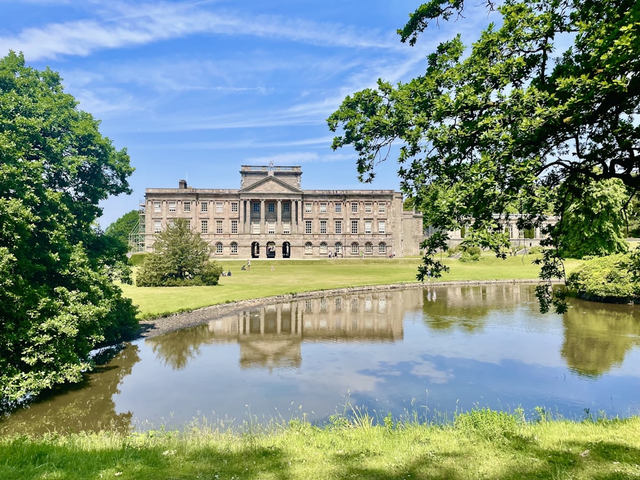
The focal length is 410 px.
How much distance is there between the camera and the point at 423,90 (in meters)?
8.64

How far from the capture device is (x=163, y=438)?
8500mm

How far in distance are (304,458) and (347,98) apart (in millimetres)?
7284

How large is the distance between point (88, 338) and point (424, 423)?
12.3 meters

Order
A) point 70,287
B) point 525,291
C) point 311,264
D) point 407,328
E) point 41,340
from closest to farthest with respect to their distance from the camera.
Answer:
point 41,340 < point 70,287 < point 407,328 < point 525,291 < point 311,264

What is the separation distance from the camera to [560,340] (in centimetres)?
1908

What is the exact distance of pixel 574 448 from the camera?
654 centimetres

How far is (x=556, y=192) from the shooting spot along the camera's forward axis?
9.45 meters

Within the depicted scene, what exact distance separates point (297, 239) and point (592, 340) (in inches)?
2460

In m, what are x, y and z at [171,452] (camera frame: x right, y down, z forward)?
(-2.54, 3.63, 7.09)

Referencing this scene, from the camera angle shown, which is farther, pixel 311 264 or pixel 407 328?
pixel 311 264

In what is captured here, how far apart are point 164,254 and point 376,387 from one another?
2911 cm

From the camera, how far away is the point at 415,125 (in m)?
8.74

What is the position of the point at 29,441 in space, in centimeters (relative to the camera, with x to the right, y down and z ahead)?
(-533, 371, 761)

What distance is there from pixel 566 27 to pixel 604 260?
31.2 metres

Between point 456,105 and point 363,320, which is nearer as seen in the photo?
point 456,105

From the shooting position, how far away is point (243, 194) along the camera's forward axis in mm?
78312

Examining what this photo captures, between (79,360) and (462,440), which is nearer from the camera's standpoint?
(462,440)

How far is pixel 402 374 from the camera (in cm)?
1488

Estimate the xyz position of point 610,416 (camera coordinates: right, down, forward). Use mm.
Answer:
(7433, 4516, 10625)

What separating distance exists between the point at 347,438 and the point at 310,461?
5.40ft

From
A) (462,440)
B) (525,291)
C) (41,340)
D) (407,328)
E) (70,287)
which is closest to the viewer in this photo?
(462,440)

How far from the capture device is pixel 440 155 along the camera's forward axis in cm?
889
